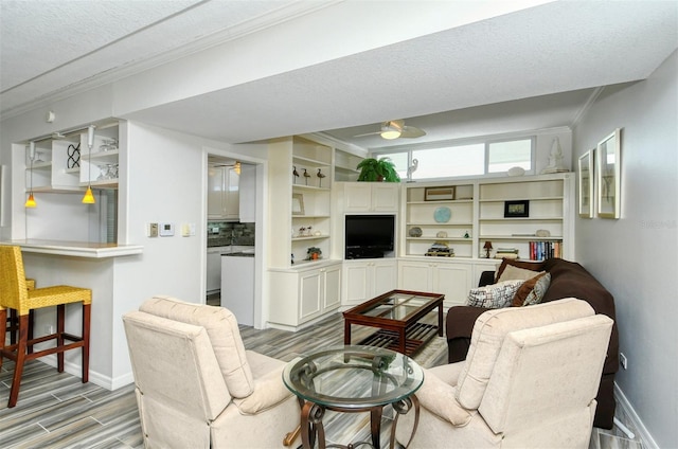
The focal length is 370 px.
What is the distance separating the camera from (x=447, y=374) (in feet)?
7.10

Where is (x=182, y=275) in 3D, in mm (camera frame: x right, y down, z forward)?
(-1498, 493, 3537)

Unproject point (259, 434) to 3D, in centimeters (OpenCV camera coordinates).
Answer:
(-41, 108, 190)

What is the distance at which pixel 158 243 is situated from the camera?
3.31 m

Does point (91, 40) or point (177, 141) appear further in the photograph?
point (177, 141)

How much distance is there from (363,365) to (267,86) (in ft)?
5.87

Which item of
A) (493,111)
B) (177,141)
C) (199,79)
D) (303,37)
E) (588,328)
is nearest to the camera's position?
(588,328)

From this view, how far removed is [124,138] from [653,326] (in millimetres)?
3930

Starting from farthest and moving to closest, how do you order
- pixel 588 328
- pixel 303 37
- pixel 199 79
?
pixel 199 79
pixel 303 37
pixel 588 328

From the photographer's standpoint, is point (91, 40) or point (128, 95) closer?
point (91, 40)

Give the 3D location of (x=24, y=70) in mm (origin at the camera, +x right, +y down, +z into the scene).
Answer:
(-2410, -1182, 2830)

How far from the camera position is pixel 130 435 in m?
2.32

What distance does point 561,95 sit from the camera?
3.69 m

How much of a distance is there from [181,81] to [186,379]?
1.92m

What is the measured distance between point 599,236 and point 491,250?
213 cm

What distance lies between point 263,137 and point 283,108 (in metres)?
0.98

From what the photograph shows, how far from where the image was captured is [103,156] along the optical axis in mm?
3365

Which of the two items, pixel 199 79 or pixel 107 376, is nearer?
pixel 199 79

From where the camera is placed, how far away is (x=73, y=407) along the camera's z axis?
268 centimetres

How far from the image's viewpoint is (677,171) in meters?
1.86

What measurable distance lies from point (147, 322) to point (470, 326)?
211 centimetres

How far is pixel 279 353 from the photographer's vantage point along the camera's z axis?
3.73 meters

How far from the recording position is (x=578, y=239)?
4285mm
